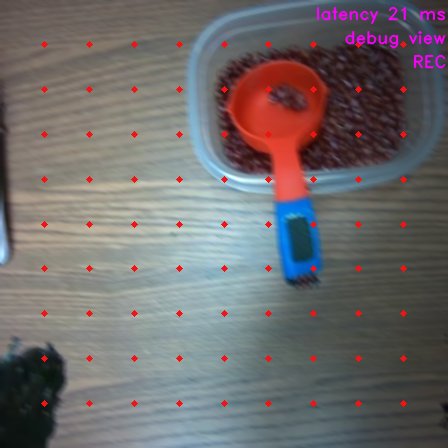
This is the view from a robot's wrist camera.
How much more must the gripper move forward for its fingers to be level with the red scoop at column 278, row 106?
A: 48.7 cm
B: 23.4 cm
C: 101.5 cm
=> B: 23.4 cm
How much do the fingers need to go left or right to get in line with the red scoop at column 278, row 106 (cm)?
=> 1.0 cm right
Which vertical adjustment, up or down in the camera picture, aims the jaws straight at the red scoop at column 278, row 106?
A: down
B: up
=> B: up
